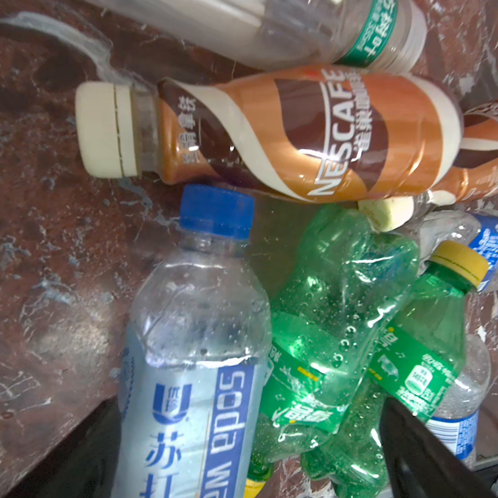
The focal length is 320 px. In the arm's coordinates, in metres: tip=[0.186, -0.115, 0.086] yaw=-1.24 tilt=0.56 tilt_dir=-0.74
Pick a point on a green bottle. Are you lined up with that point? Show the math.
Green bottle: pixel (327, 308)
Where the gripper would land: (210, 368)
Error right in the image ≈ 0.060 m
Error up in the image ≈ 0.009 m
Image right, in the arm's axes = (cos(yaw), sin(yaw)) = (cos(-1.24), sin(-1.24)) = (0.325, -0.946)
Image up, in the arm's axes = (-sin(yaw), cos(yaw)) = (0.946, 0.325)
Move = error right × image right + error up × image up = 0.060 × (0.325, -0.946) + 0.009 × (0.946, 0.325) = (0.028, -0.054) m
Target = tip + move = (0.186, -0.115) + (0.028, -0.054) = (0.214, -0.169) m
Length of the move = √(0.028² + (-0.054)²) = 0.061 m
Lined up (within 0.02 m)? 0.061 ≥ 0.02, so no
